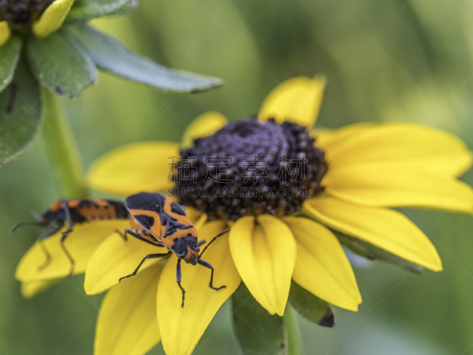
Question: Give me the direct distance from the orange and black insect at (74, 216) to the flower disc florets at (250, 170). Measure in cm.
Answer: ~2.0 cm.

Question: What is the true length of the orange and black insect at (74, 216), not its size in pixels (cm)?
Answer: ~1.2 cm.

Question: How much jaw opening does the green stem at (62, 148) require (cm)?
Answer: ~0.3 cm.

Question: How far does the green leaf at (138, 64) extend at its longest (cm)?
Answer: ~1.7 cm.

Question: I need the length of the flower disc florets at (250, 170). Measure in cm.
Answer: ~1.7 cm.

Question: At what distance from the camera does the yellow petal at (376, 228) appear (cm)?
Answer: ~6.8 cm.

